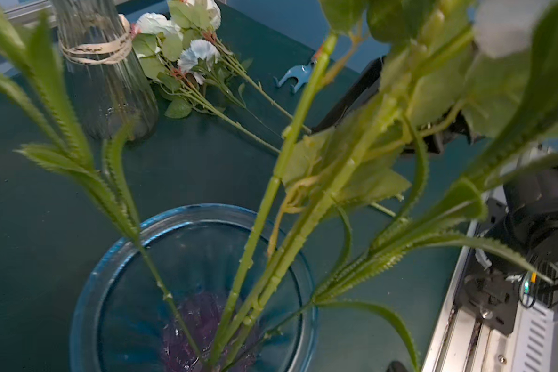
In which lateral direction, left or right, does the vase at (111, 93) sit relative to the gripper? From what I can see, left.
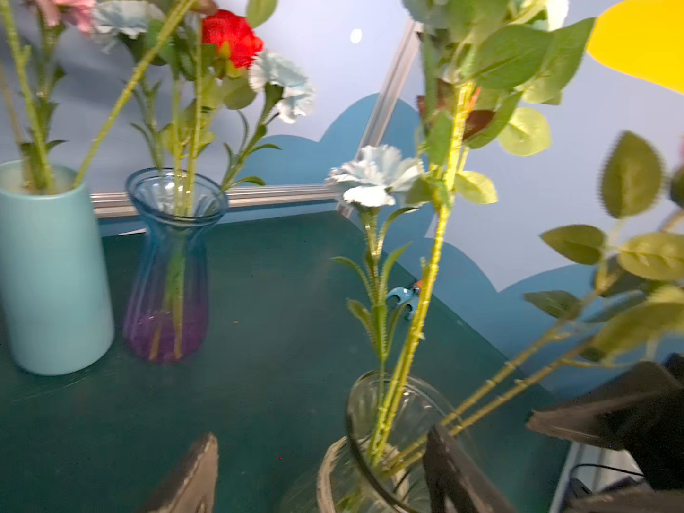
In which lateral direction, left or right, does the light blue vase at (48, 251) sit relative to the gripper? From what I can see, left.
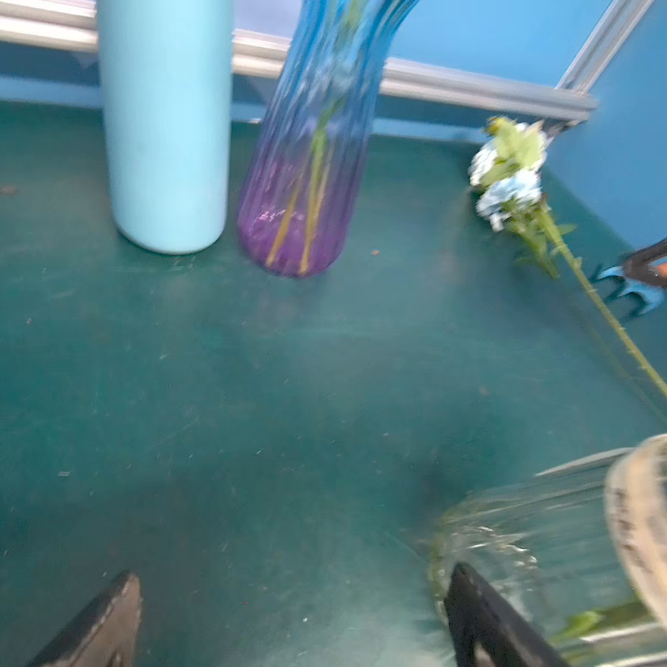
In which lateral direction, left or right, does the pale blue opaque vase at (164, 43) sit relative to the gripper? From what I can see, left.
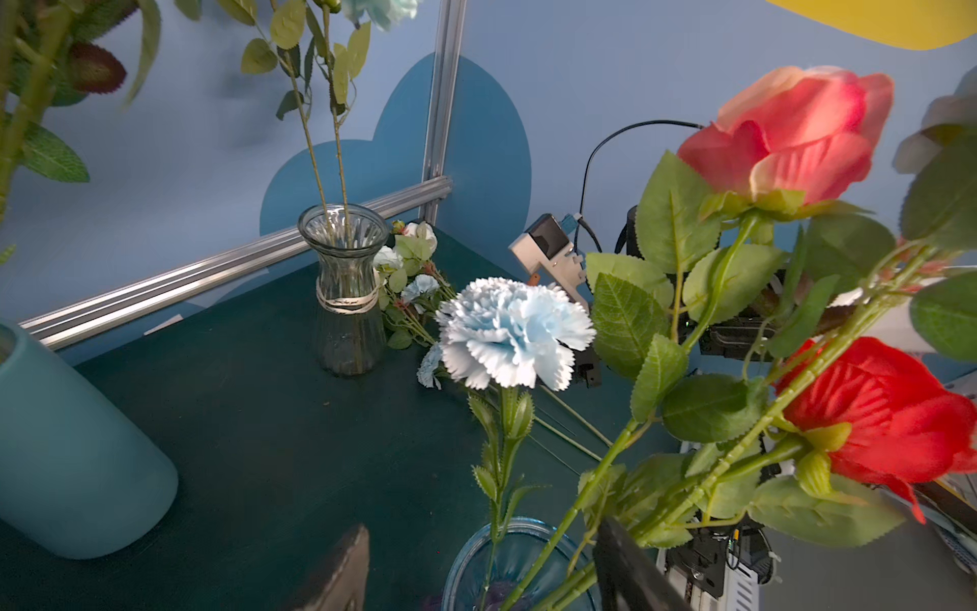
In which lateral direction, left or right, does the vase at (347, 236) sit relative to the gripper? From what I can see, left.
